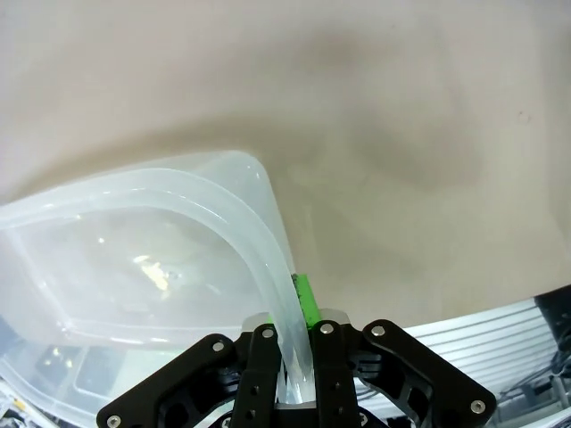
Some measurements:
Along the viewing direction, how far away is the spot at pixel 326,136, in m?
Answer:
approx. 0.163 metres
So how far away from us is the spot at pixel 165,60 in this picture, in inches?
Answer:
approx. 5.8 inches
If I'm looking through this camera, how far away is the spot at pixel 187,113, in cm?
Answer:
approx. 16.3 centimetres
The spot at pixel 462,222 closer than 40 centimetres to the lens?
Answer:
yes
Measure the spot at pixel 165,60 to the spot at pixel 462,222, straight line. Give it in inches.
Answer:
approx. 7.7 inches
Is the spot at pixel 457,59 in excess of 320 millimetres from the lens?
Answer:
no
